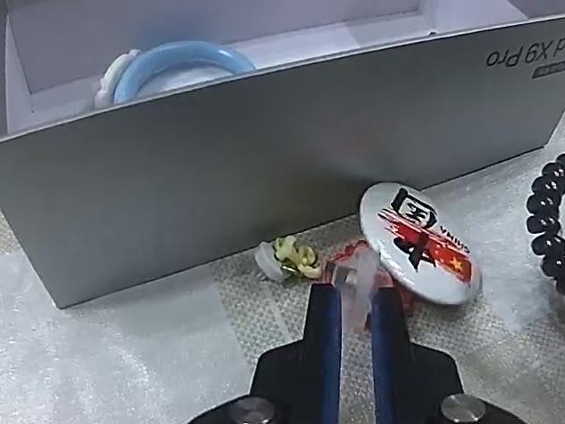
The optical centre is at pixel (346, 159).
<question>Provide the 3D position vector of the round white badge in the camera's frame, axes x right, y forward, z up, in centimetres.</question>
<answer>(1.4, 14.6, -1.4)</answer>
